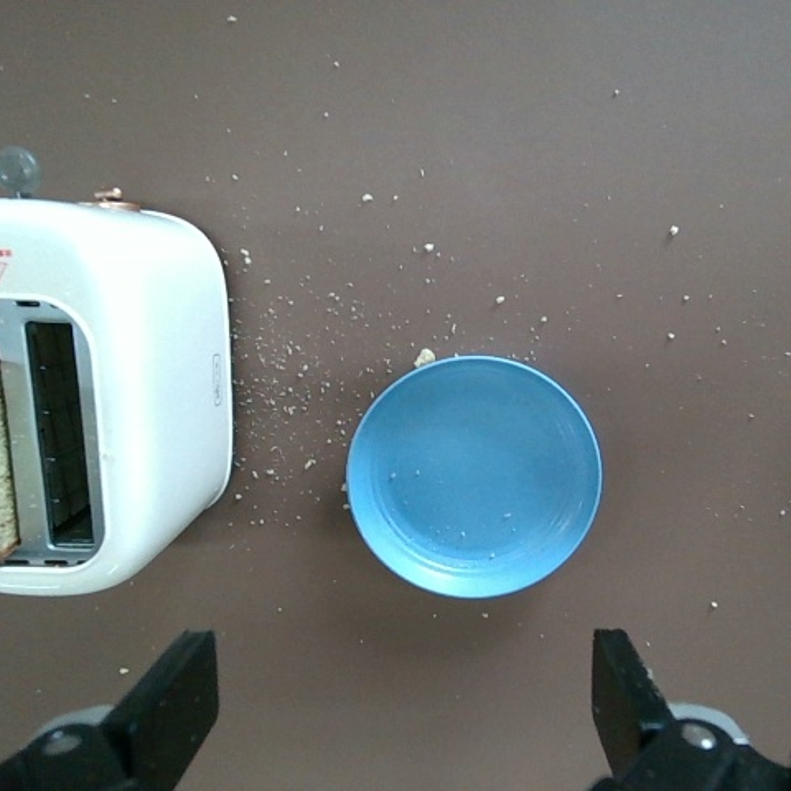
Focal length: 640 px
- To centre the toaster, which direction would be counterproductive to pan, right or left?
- Right.
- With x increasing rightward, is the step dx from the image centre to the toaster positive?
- No.
